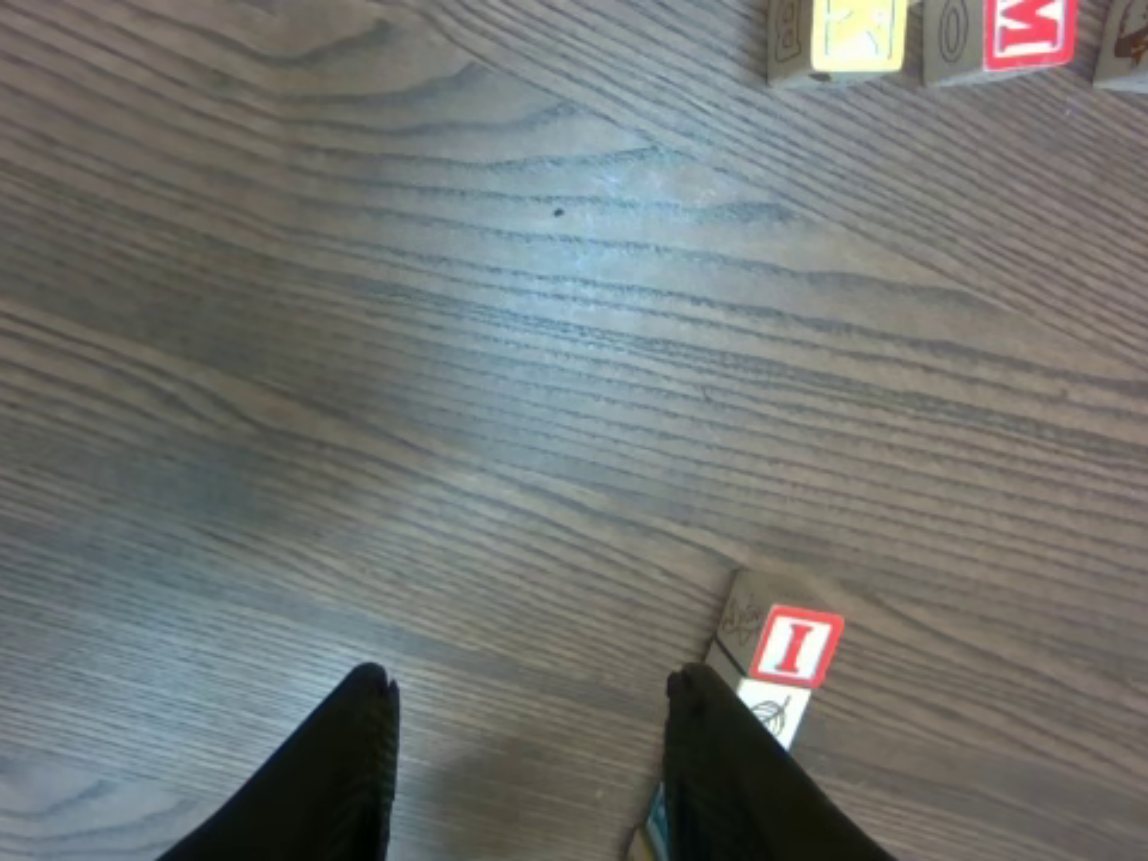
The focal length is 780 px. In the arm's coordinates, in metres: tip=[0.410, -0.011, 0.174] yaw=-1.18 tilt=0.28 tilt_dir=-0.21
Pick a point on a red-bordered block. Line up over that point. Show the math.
Red-bordered block: at (797, 644)
Spot straight below the gripper: (436, 411)
Gap right in the image ≈ 0.127 m
Gap up in the image ≈ -0.081 m
Image right, in the arm's axes = (cos(yaw), sin(yaw)) = (cos(-1.18), sin(-1.18)) = (0.381, -0.925)
Image up, in the arm's axes = (-sin(yaw), cos(yaw)) = (0.925, 0.381)
Move = gap right * image right + gap up * image up = 0.127 * (0.381, -0.925) + (-0.081) * (0.925, 0.381) = (-0.027, -0.148) m
Goal = tip + move = (0.410, -0.011) + (-0.027, -0.148) = (0.383, -0.159) m
Length of the move = sqrt((-0.027)^2 + (-0.148)^2) = 0.150 m
Lined up already (within 0.02 m)? 0.150 >= 0.02, so no
